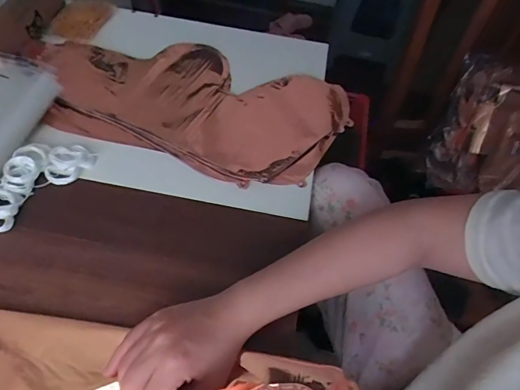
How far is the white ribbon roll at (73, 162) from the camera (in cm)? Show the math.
Edge pixels: (46, 161), (95, 161)
True size ~ 5.7 cm
Apparent size = 95 - 46 = 49 px
Focal length ~ 380 px
Depth = focal length * true size / apparent size = 380 * 5.7 / 49 = 44.2 cm
